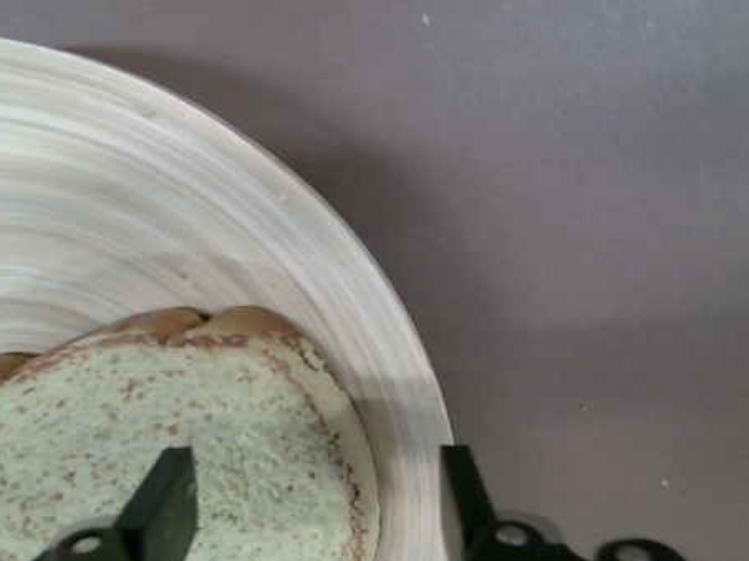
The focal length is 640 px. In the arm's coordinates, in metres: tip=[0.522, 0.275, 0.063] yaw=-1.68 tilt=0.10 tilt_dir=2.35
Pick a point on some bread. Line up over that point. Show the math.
Bread: at (35, 445)
Where the gripper would land: (328, 418)
Error right in the image ~ -0.092 m
Error up in the image ~ -0.010 m
Image right, in the arm's axes = (cos(yaw), sin(yaw)) = (cos(-1.68), sin(-1.68)) = (-0.109, -0.994)
Image up, in the arm's axes = (-sin(yaw), cos(yaw)) = (0.994, -0.109)
Move = error right * image right + error up * image up = -0.092 * (-0.109, -0.994) + (-0.010) * (0.994, -0.109) = (0.000, 0.093) m
Goal = tip + move = (0.522, 0.275) + (0.000, 0.093) = (0.522, 0.368) m
Distance to move = sqrt(0.000**2 + 0.093**2) = 0.093 m
Already lined up (within 0.02 m)? 0.093 >= 0.02, so no
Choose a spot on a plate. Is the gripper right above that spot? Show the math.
Plate: at (25, 196)
Where the gripper would land: (328, 418)
Error right in the image ~ -0.093 m
Error up in the image ~ 0.067 m
Image right, in the arm's axes = (cos(yaw), sin(yaw)) = (cos(-1.68), sin(-1.68)) = (-0.109, -0.994)
Image up, in the arm's axes = (-sin(yaw), cos(yaw)) = (0.994, -0.109)
Move = error right * image right + error up * image up = -0.093 * (-0.109, -0.994) + 0.067 * (0.994, -0.109) = (0.077, 0.085) m
Goal = tip + move = (0.522, 0.275) + (0.077, 0.085) = (0.599, 0.360) m
Distance to move = sqrt(0.077**2 + 0.085**2) = 0.115 m
Lined up (within 0.02 m)? 0.115 >= 0.02, so no
